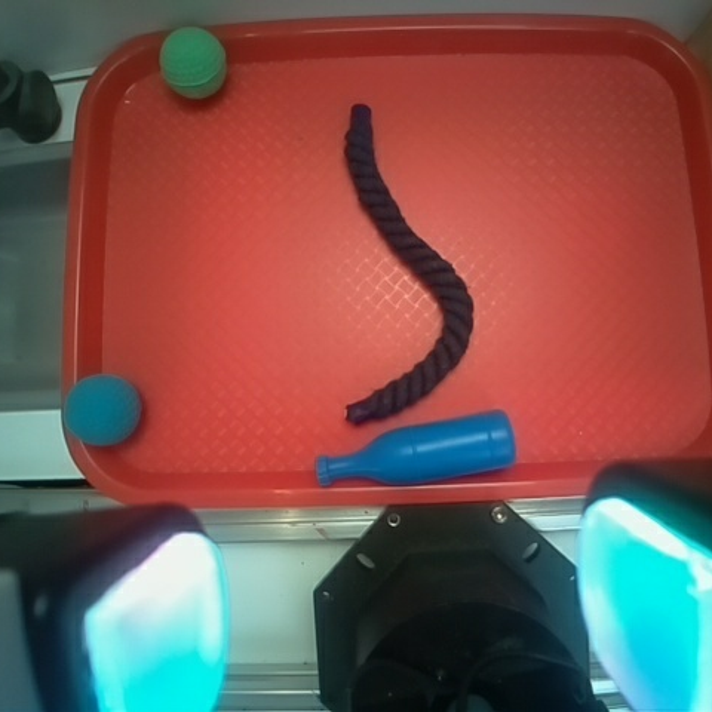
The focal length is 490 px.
1. I'm about to grab the bright blue bowling-pin toy at (424, 450). How wide is it? (Unit: mm) Format: JSON
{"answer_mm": 32}
2. Can u tell how long the bright blue bowling-pin toy at (424, 450) is
(Unit: mm) Format: JSON
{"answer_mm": 111}
